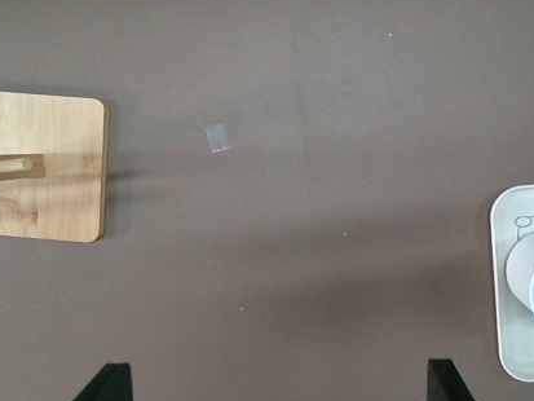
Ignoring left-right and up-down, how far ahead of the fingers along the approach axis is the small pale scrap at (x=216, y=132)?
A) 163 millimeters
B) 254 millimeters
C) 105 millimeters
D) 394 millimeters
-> D
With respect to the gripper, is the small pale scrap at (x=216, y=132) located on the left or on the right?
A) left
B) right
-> A
